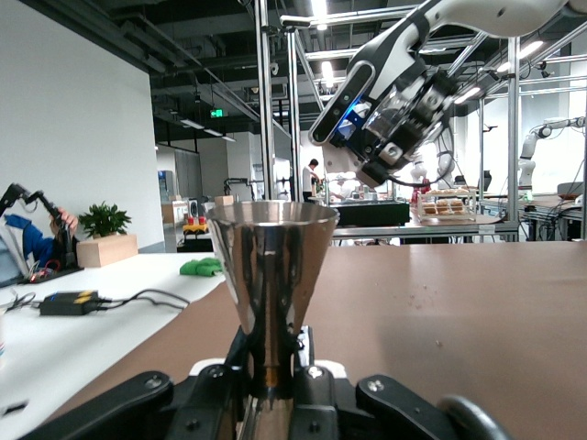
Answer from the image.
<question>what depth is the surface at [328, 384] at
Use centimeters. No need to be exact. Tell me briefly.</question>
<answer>The depth of the surface at [328, 384] is 12 cm.</answer>
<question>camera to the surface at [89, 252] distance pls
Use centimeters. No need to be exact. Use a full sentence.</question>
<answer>The distance between the lens and the surface at [89, 252] is 129 cm.</answer>
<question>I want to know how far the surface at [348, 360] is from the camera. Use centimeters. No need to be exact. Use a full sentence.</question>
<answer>From the look of it, the surface at [348, 360] is 50 cm from the camera.</answer>
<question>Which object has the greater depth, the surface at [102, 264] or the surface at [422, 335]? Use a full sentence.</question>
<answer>Comparing the surface at [422, 335] and the surface at [102, 264], the more distant object is the surface at [102, 264].</answer>
